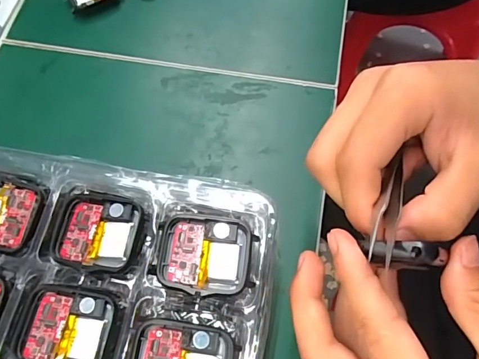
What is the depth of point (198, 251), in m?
0.19
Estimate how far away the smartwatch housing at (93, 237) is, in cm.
20.2
